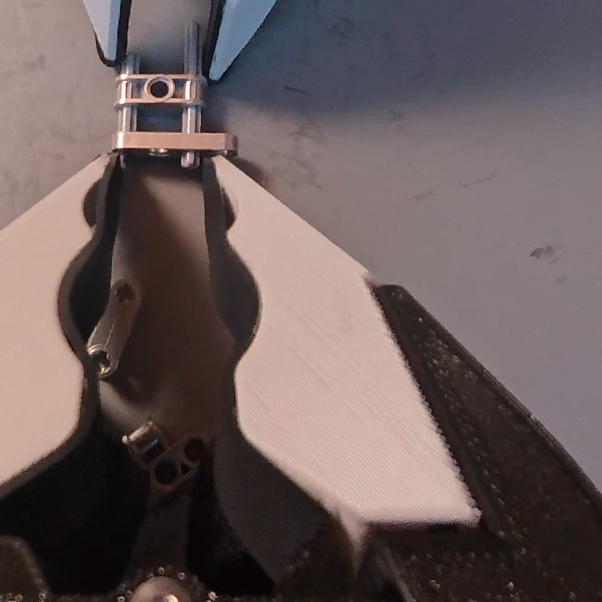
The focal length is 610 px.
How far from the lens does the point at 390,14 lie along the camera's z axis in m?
0.168

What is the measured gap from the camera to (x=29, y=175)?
141mm

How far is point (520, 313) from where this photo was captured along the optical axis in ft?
0.551

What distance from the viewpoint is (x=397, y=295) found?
10.1 centimetres

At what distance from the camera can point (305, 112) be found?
16.0 centimetres

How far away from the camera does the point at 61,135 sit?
14.4cm

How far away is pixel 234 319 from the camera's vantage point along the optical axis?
4.33 inches

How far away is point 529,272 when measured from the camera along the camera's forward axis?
17.0 cm
